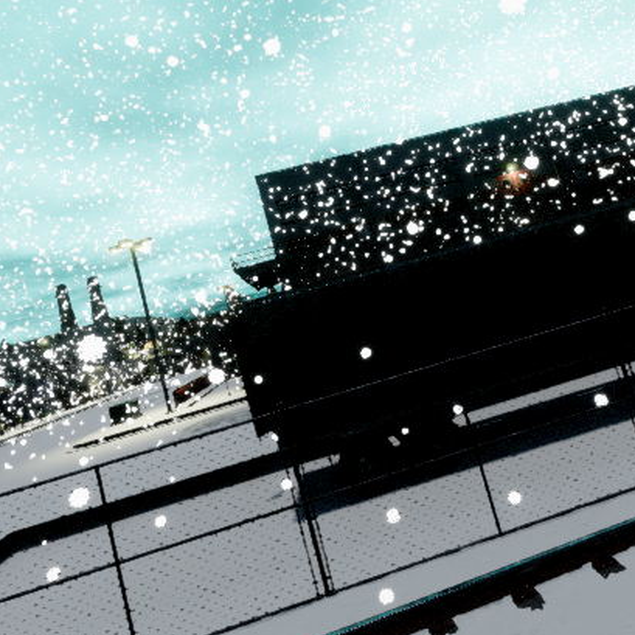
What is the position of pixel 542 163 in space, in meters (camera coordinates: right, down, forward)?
(18.77, -12.91, 38.98)

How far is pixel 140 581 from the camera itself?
29.1 feet

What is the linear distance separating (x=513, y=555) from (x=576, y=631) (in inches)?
50.4

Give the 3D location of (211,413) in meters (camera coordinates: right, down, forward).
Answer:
(-5.19, 4.60, 26.02)

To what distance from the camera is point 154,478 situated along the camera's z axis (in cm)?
1382

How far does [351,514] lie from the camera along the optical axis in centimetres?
886

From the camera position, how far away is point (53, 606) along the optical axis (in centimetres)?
897

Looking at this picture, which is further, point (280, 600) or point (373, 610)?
point (280, 600)

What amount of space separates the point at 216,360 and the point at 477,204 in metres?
26.5

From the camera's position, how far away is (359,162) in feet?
126

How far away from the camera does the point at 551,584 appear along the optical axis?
4.63 m

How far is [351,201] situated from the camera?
38.7m

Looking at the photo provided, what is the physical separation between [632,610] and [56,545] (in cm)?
1202

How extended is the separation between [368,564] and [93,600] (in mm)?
4996

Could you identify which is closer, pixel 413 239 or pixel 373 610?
pixel 373 610

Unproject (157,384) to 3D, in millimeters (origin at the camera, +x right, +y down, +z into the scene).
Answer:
(-24923, 9824, 81935)

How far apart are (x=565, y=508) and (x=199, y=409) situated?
2275cm

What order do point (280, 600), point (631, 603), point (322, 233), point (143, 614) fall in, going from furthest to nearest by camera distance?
1. point (322, 233)
2. point (143, 614)
3. point (280, 600)
4. point (631, 603)

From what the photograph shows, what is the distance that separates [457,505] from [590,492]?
2.18 metres

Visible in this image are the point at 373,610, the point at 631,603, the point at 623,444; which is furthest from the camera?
the point at 623,444

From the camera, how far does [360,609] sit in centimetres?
523

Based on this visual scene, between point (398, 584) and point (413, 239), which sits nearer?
point (398, 584)

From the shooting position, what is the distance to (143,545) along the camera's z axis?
34.5ft
